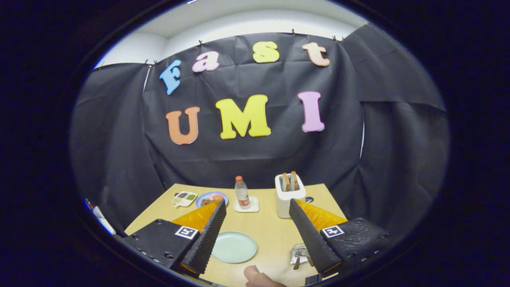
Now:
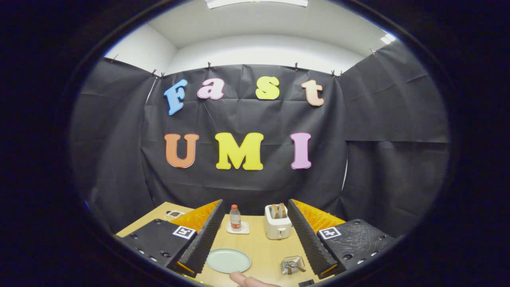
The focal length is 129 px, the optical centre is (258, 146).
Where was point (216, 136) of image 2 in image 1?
[217, 104]
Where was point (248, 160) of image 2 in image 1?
[253, 125]
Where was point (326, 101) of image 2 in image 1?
[332, 62]
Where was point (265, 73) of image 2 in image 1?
[261, 39]
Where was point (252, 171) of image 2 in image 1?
[260, 137]
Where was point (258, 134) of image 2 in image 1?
[262, 96]
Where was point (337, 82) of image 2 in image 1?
[340, 45]
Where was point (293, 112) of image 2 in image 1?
[297, 72]
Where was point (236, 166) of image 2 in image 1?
[242, 134]
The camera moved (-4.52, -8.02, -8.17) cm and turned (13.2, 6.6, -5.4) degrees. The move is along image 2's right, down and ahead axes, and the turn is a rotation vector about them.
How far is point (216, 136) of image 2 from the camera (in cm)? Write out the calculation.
Match in image 1: (217, 104)
Lens distortion: too large to triangulate
Depth ≈ 92.8 cm
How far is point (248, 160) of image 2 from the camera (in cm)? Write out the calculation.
Match in image 1: (253, 125)
Lens distortion: small
Without the rotation = (253, 125) rotated by (-13.2, -6.6, 5.4) degrees = (239, 154)
Parallax in x = 239 - 248 = -9 px, too small to triangulate
Depth ≈ 92.8 cm
